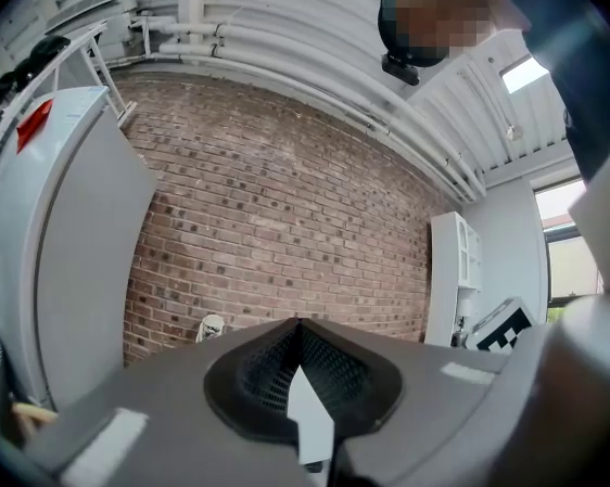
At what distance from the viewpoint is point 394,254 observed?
116.8 centimetres

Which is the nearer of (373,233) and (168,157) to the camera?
(168,157)

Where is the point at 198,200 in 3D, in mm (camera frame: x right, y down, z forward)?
(-532, -218, 715)

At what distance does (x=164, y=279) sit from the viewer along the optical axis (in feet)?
2.01

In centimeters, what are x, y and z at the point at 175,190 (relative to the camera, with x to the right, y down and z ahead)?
(-65.3, -27.0, 67.3)

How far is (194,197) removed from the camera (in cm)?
71.0

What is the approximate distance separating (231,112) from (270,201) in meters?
0.68

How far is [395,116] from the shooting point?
1.04m

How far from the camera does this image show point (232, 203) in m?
0.78

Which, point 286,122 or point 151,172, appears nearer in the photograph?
point 151,172

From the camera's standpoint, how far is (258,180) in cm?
84.7

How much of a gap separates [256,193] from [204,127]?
1.796ft

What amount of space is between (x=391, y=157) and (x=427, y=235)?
81.3 centimetres

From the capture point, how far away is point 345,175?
1085mm

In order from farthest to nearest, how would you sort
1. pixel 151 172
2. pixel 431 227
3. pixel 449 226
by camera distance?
1. pixel 431 227
2. pixel 449 226
3. pixel 151 172

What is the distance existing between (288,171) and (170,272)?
2.708 ft

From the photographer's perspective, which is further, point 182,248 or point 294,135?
point 294,135

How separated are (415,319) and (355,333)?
5.083ft

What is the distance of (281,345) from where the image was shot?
85 mm

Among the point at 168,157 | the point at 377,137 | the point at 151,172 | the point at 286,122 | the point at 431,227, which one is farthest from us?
the point at 431,227

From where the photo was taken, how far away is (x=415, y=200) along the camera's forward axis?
1.39 metres

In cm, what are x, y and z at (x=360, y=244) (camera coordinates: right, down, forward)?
(36.5, 0.7, 105.1)

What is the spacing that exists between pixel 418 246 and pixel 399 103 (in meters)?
1.16
